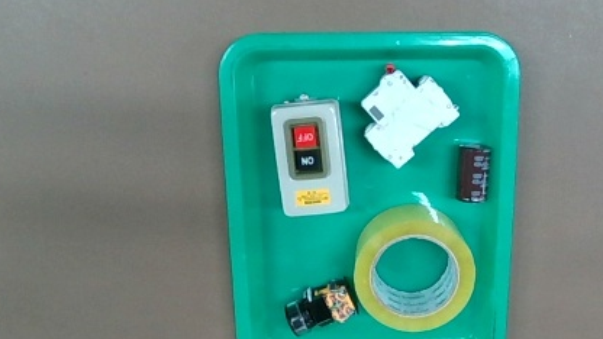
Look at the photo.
If I pad the canvas so the tape ends up centred, which side needs no padding, right or left?
A. left
B. right

A

If a gripper is opened to exactly fit the green tray at column 283, row 255 and then used on the tape, would the opening be too narrow or too wide?
A. too wide
B. too narrow

A

Suppose the tape gets flicked horizontally so it crosses the whole picture before leaving. Does it go left or right?
A. right
B. left

B

